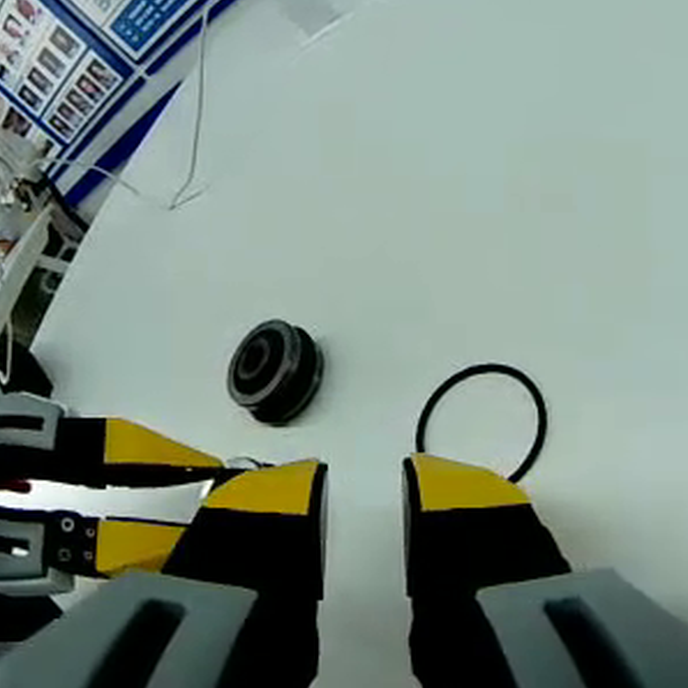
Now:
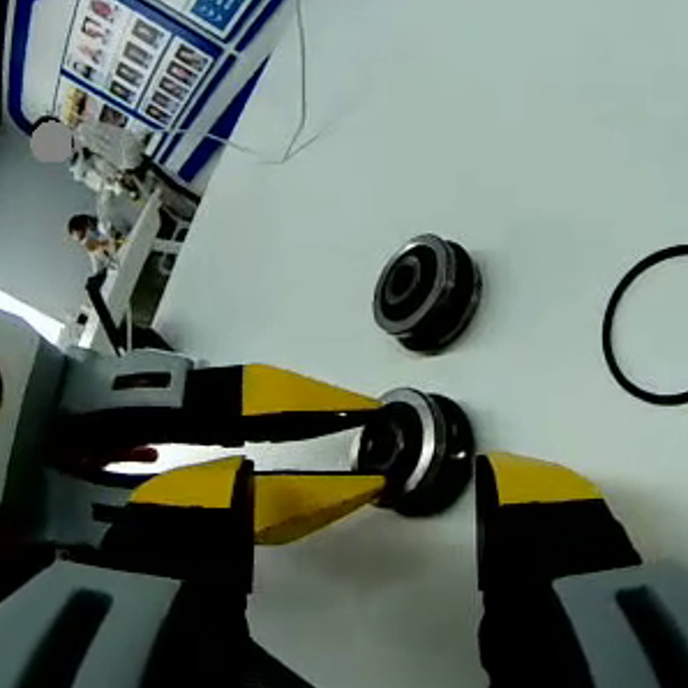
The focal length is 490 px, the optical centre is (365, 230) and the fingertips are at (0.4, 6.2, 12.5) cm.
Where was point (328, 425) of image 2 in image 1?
[179, 478]
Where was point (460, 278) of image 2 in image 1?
[303, 362]
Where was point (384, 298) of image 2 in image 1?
[236, 373]
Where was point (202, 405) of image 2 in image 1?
[69, 449]
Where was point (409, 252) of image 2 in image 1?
[261, 334]
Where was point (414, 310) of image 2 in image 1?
[261, 388]
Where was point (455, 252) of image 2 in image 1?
[301, 339]
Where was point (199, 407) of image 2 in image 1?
[67, 451]
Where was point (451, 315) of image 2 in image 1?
[293, 395]
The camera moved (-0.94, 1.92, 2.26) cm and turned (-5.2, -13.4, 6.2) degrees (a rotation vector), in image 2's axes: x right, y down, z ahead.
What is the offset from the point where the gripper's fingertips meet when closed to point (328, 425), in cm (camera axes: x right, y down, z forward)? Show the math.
Same point in image 1: (179, 478)
Lens distortion: too large to triangulate
Depth by eye ~ 15.5 cm
Right of the camera ~ -1.2 cm
Down from the camera ~ 6.6 cm
From the fingertips = (right, down, depth) - fingertips = (-1.2, 6.6, 15.5) - (0.4, 6.2, 12.5) = (-1.6, 0.4, 3.0) cm
Between the fingers? no
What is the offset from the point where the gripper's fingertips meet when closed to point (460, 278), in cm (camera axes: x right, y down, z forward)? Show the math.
Same point in image 1: (303, 362)
Lens distortion: too large to triangulate
Depth by eye ~ 17.3 cm
Right of the camera = (x - centre x) * depth / focal length = (460 - 365) * 17.3 / 490 = 3.4 cm
Down from the camera = (y - centre y) * depth / focal length = (278 - 230) * 17.3 / 490 = 1.7 cm
From the fingertips = (right, down, depth) - fingertips = (3.4, 1.7, 17.3) - (0.4, 6.2, 12.5) = (3.0, -4.5, 4.8) cm
Between the fingers? no
